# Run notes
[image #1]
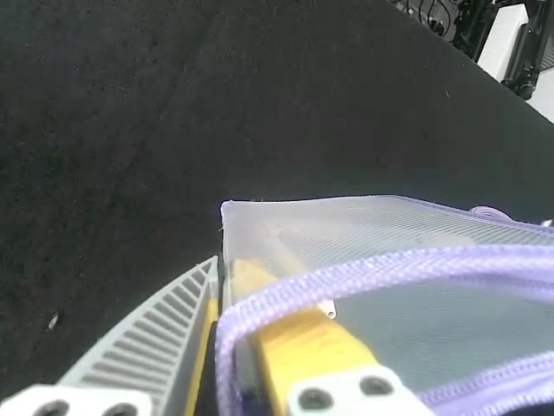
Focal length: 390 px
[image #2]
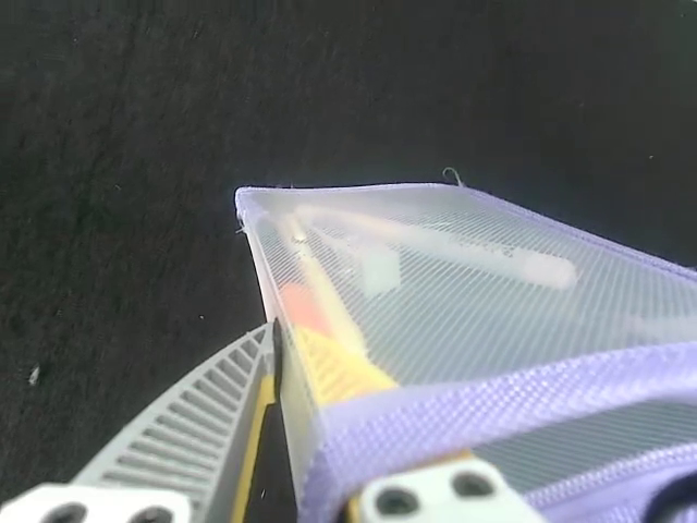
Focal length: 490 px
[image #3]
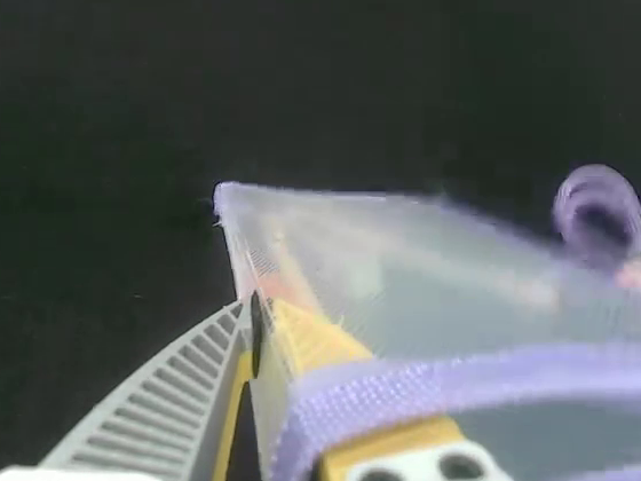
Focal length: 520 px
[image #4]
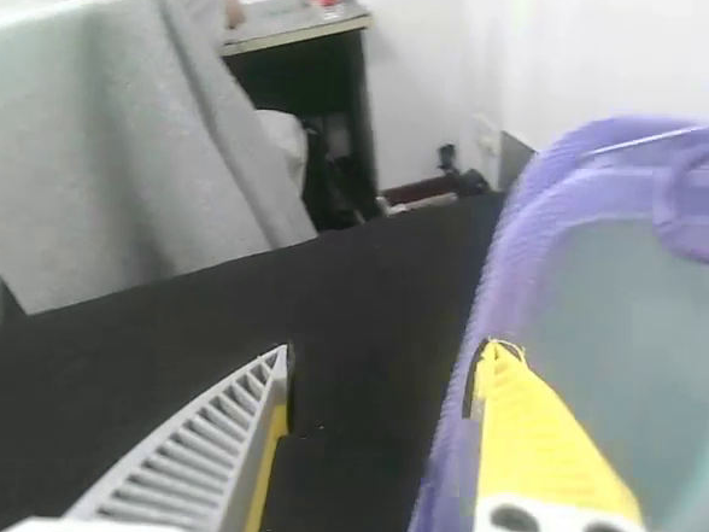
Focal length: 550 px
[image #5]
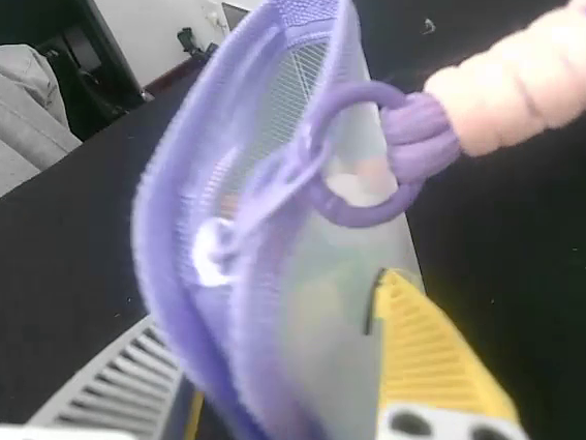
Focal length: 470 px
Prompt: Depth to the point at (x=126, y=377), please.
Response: around 3.6 inches

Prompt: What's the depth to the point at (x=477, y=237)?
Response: around 12.9 inches

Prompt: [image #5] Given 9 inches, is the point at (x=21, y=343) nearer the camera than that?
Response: no

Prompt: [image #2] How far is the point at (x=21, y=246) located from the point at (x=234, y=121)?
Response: around 4.6 inches

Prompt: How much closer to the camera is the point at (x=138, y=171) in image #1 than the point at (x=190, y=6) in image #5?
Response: 53.5 inches

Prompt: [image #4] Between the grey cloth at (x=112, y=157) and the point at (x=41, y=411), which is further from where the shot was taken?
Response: the grey cloth at (x=112, y=157)

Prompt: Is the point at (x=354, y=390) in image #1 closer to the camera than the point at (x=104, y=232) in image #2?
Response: yes

